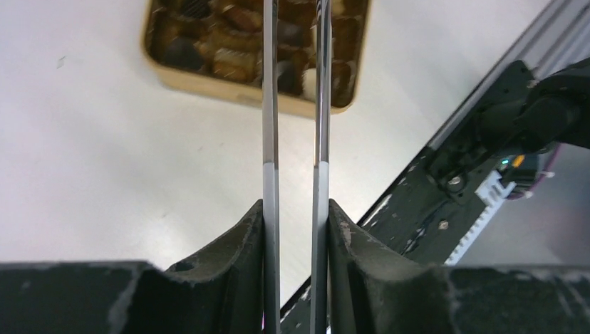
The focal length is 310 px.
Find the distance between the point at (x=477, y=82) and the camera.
37.9 centimeters
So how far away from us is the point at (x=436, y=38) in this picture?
36.4 centimeters
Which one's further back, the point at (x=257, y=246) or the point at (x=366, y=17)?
The point at (x=366, y=17)
